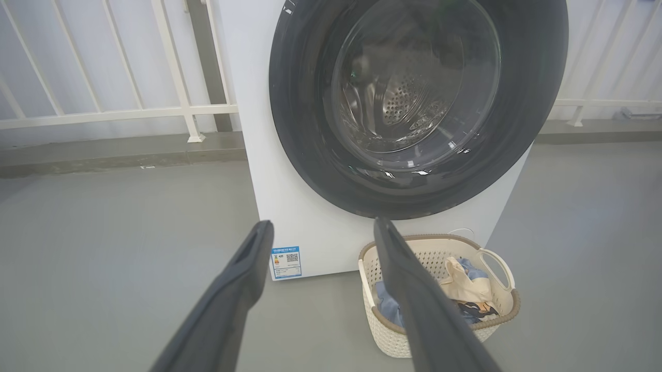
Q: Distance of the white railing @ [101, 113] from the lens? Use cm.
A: Around 107.8 centimeters
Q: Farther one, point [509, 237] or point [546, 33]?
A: Point [509, 237]
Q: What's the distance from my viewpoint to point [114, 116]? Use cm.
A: Around 109.3 centimeters
